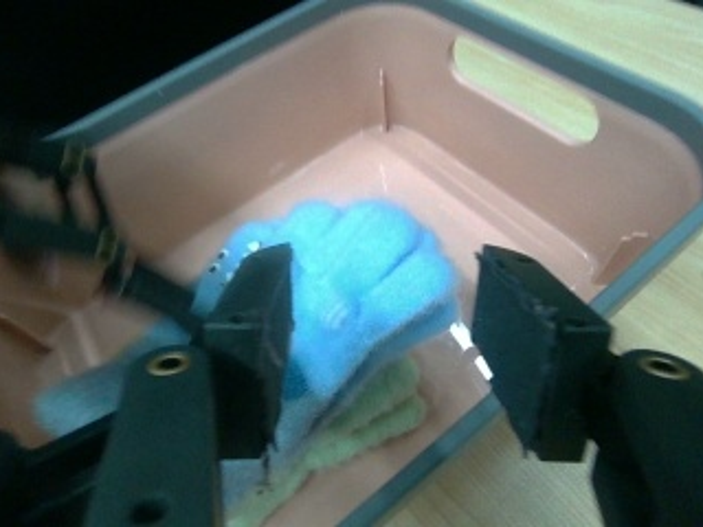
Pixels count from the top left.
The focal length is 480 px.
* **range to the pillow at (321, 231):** can't see any pillow
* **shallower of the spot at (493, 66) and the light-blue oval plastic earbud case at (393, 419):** light-blue oval plastic earbud case not found
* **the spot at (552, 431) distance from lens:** 78 millimeters
